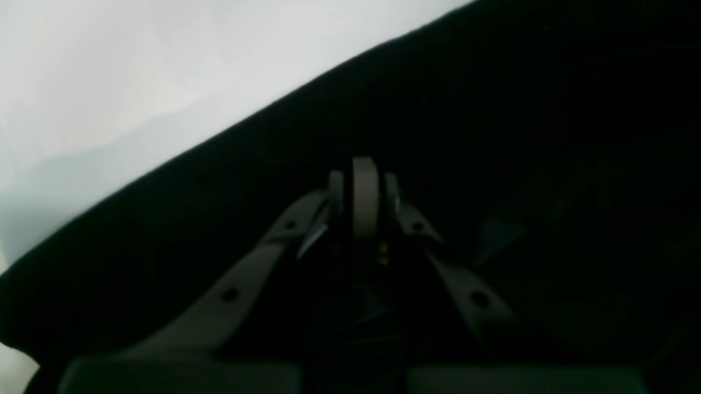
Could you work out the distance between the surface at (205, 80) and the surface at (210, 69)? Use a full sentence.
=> The surface at (205, 80) and the surface at (210, 69) are 0.6 cm apart.
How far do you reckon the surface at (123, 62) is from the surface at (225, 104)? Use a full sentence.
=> The surface at (225, 104) lies at a distance from the surface at (123, 62) of about 4.6 cm.
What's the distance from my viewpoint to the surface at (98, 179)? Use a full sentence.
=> The surface at (98, 179) lies at roughly 13.7 cm from the camera.
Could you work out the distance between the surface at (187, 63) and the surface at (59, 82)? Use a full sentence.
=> The distance of the surface at (187, 63) from the surface at (59, 82) is about 5.4 cm.
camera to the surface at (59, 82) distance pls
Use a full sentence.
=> The surface at (59, 82) appears at a camera distance of 12.9 cm.
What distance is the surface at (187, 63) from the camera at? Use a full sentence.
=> Along the camera's viewing axis, the surface at (187, 63) is 13.7 cm out.
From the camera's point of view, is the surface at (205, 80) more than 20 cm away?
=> no
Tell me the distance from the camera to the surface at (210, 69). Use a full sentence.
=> The depth of the surface at (210, 69) is 13.9 cm.
